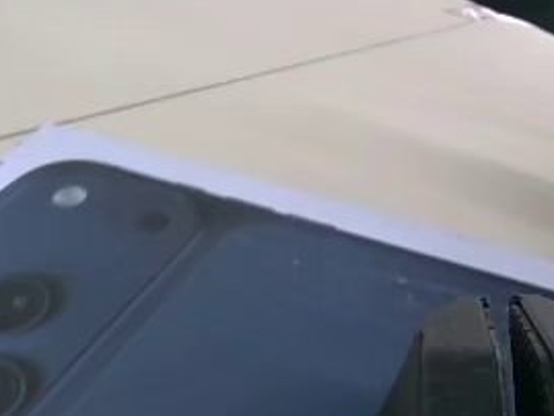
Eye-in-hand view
Of the spot at (482, 394) and the spot at (77, 382), the lower depth value goes to the spot at (482, 394).
The spot at (202, 305) sits 15.5 centimeters from the camera.
Relative to the camera, the spot at (110, 365) sits at a depth of 14.0 centimeters.
Of the spot at (21, 338) and the spot at (101, 244), the one with the larger depth is the spot at (101, 244).
The depth of the spot at (379, 75) is 43.5 centimeters.
